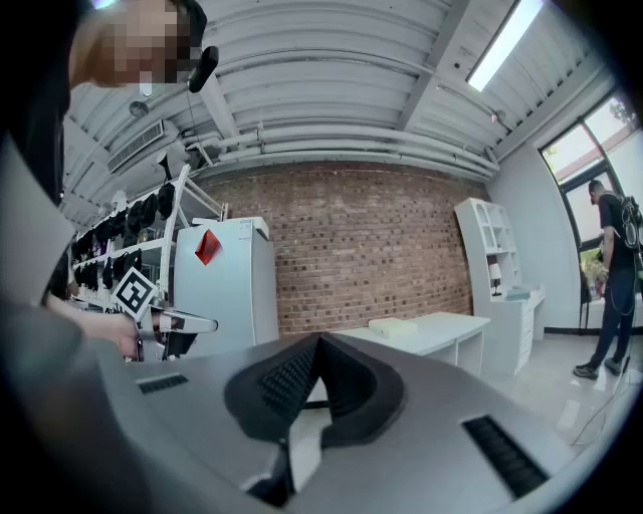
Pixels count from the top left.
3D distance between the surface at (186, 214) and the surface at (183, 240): 2 ft.
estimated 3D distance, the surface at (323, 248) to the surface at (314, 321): 2 ft.
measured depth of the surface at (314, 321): 4 ft.
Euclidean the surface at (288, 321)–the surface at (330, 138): 6 ft.
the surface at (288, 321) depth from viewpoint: 4 ft.
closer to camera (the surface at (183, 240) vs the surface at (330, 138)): The surface at (183, 240).
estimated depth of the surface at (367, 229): 5 ft.
